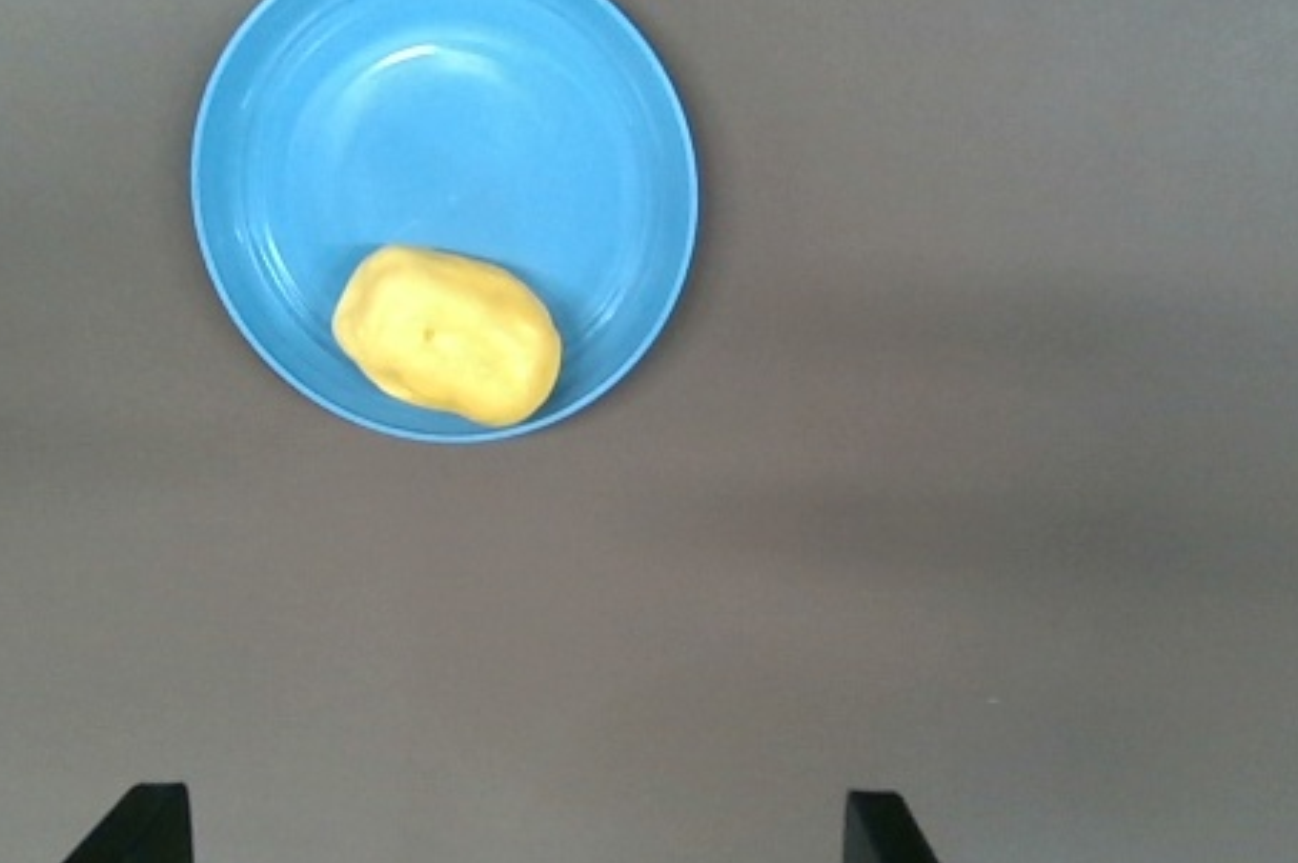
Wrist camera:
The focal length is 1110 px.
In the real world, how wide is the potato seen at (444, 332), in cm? 6.0 centimetres
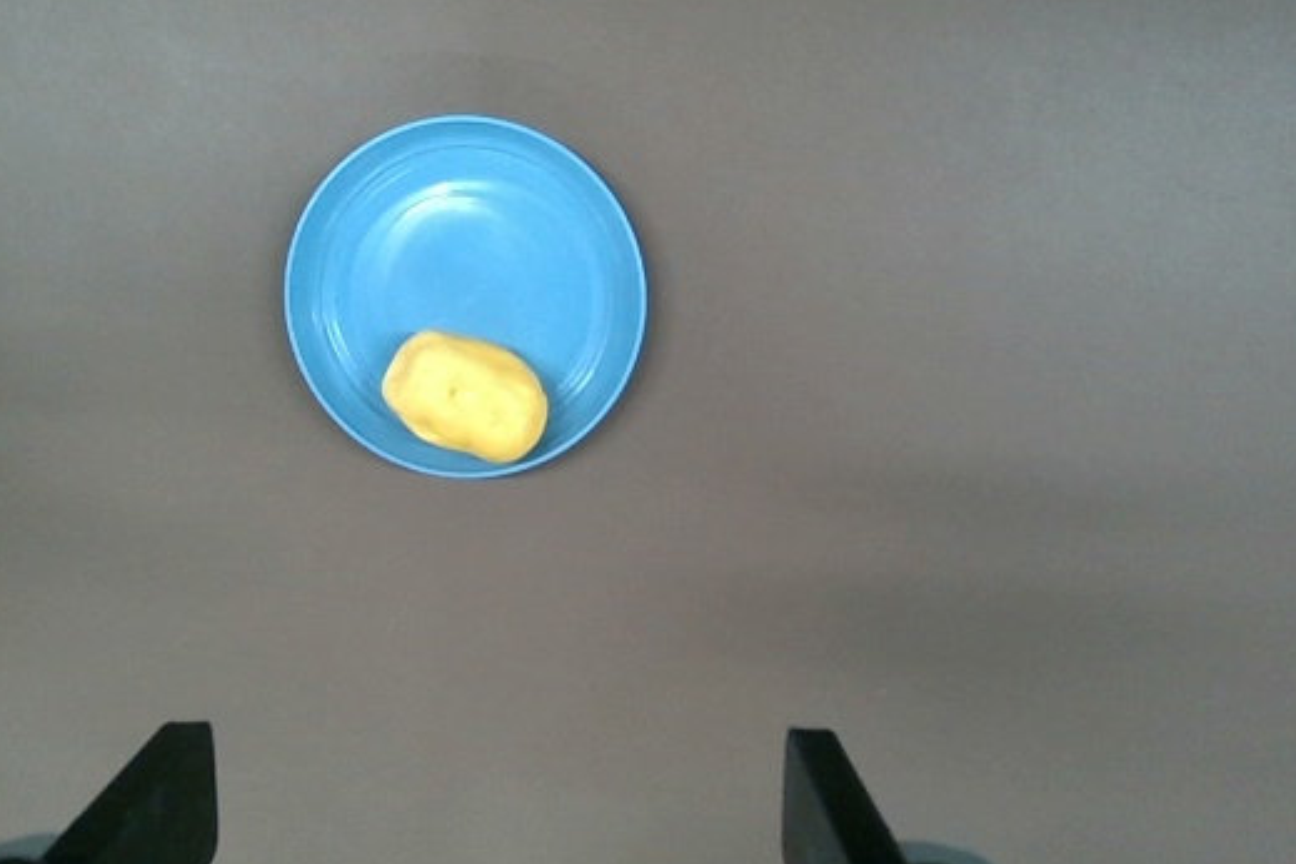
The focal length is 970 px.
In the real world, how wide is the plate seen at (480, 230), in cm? 19.9 centimetres
